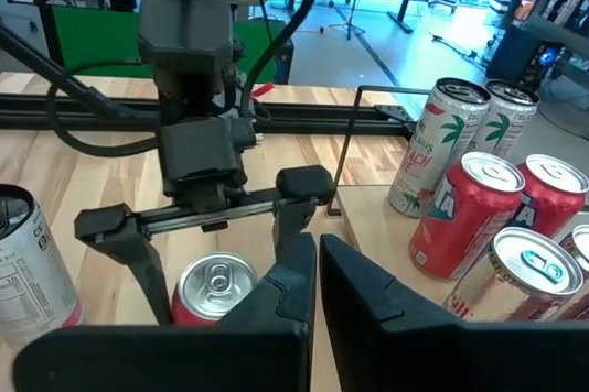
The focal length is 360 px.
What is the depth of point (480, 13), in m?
4.499
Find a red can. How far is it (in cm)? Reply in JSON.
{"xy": [477, 195], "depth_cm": 29.7}
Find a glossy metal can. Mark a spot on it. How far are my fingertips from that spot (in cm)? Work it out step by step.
Where the fingertips would meet: pixel (324, 250), depth ≈ 10.9 cm
Glossy metal can: pixel (217, 280), depth ≈ 24.4 cm
Ahead = object depth - fingertip depth = 24.4 - 10.9 = 13.5 cm
Right of the fingertips ≈ -6.0 cm
Down from the fingertips ≈ 4.3 cm
Total distance = sqrt(ahead^2 + right^2 + down^2) = sqrt(13.5^2 + (-6.0)^2 + 4.3^2) = 15.4 cm
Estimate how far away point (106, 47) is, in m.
1.420
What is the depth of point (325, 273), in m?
0.091
